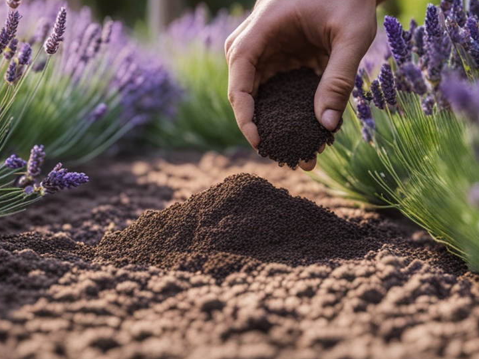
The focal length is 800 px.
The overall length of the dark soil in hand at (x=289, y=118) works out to 8.4 centimetres.
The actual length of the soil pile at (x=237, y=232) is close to 21.8 centimetres.
